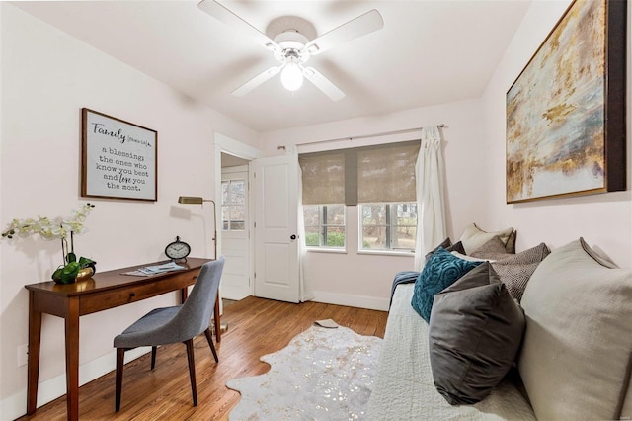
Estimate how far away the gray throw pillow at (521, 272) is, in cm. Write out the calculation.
Endpoints: (503, 282), (550, 249)
True span ≈ 27.7 cm
Apparent span = √((550 - 503)² + (282 - 249)²) = 57 px
Focal length ≈ 250 px
Distance = focal length · true span / apparent span = 250 · 27.7 / 57 = 121.5 cm
